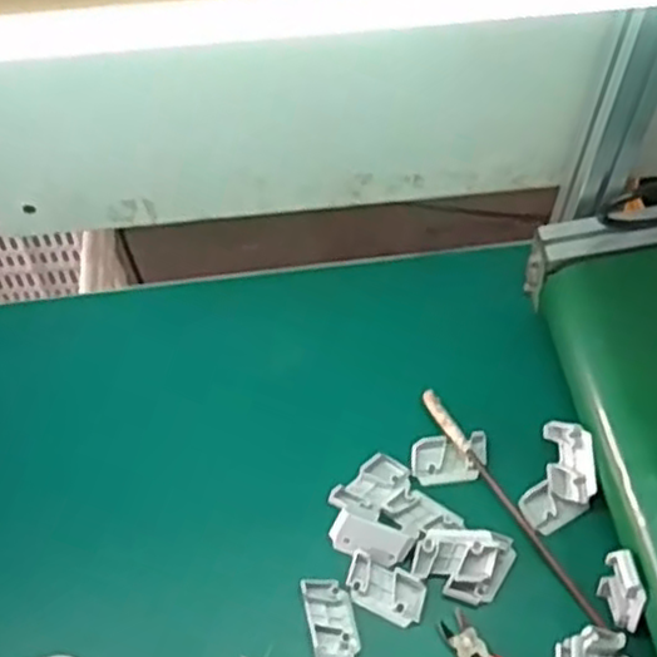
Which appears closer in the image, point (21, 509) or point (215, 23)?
point (215, 23)

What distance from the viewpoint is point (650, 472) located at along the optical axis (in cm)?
63.1

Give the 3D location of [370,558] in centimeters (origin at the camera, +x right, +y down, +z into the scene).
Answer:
(3.4, 18.5, 65.9)

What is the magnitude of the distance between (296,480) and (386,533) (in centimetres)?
24.0

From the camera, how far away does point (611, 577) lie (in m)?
0.63

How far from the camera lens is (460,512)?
69.7 centimetres

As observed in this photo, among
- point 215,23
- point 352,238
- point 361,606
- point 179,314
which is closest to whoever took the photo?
point 215,23

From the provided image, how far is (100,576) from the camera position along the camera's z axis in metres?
0.80

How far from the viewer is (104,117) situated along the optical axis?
0.72 metres

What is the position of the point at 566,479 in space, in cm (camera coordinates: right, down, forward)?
(20.1, 12.7, 69.7)

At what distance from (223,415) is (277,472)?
0.08m

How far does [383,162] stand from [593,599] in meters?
0.43

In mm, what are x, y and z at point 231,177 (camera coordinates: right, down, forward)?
(-89, -137, 802)

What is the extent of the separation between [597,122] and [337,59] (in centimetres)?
22.4

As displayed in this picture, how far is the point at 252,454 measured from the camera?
885 millimetres

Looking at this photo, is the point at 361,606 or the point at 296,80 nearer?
the point at 361,606

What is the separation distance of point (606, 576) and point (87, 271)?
749 mm

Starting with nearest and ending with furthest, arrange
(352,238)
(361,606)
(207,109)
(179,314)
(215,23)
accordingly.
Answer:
(215,23) < (361,606) < (207,109) < (179,314) < (352,238)

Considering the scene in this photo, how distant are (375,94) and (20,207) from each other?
335mm

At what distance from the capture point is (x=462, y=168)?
2.689 feet

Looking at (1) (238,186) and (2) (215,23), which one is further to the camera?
(1) (238,186)

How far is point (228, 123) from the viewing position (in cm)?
76.4

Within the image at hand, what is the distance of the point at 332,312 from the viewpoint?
0.88m
